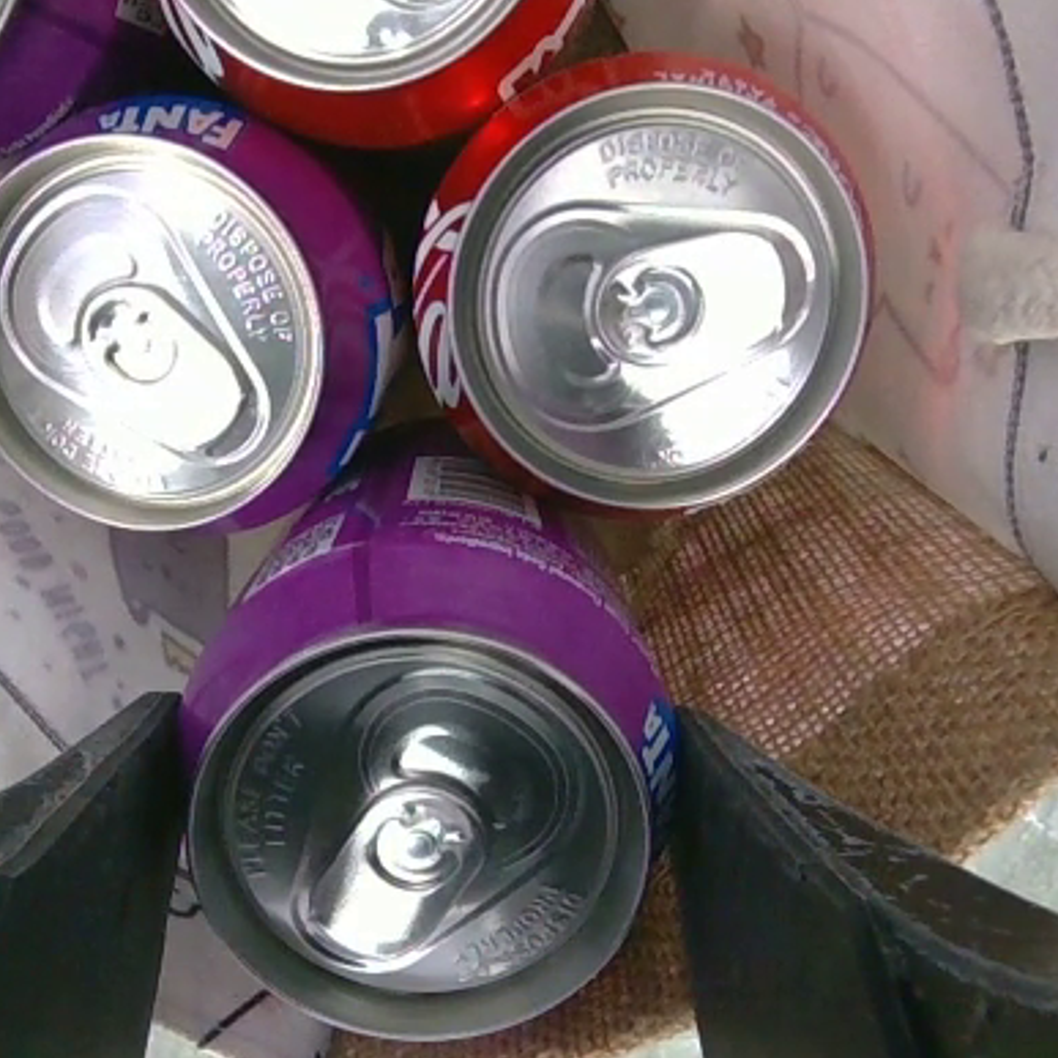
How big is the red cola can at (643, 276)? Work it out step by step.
Physical size ≈ 5.9 cm
Edges: (643, 53), (643, 512)
Apparent size = 512 − 53 = 459 px
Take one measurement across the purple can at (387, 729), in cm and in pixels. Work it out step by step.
Physical size ≈ 6.0 cm
Edges: (231, 612), (632, 915)
Apparent size = √((632 − 231)² + (915 − 612)²) = 503 px
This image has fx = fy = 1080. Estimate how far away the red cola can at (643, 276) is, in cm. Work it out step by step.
Depth = focal length × physical size ÷ apparent size = 1080 × 5.9 ÷ 459 = 13.9 cm
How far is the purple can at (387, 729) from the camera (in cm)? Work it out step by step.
Depth = focal length × physical size ÷ apparent size = 1080 × 6.0 ÷ 503 = 12.9 cm
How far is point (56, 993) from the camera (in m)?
0.095
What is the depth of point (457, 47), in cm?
13.3
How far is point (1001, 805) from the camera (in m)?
0.114
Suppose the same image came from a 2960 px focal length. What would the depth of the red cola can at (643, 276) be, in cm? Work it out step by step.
Depth = focal length × physical size ÷ apparent size = 2960 × 5.9 ÷ 459 = 38.0 cm
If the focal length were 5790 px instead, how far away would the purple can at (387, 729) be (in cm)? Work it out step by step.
Depth = focal length × physical size ÷ apparent size = 5790 × 6.0 ÷ 503 = 69.1 cm
